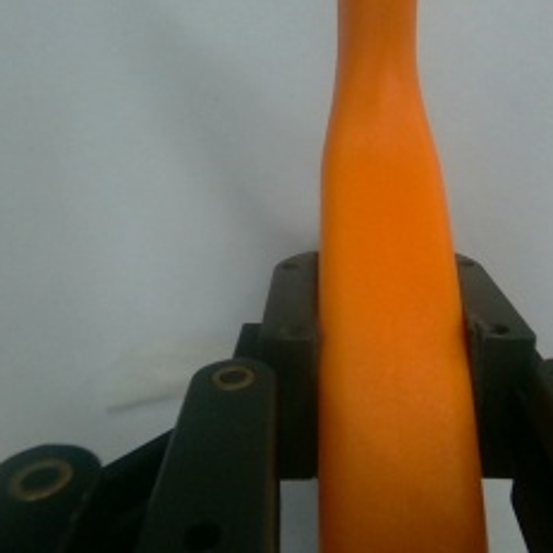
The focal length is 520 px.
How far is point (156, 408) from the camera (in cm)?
13.7
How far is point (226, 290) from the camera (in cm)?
15.2
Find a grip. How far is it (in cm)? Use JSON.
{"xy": [389, 374], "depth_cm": 7.8}
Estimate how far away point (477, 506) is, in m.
0.07
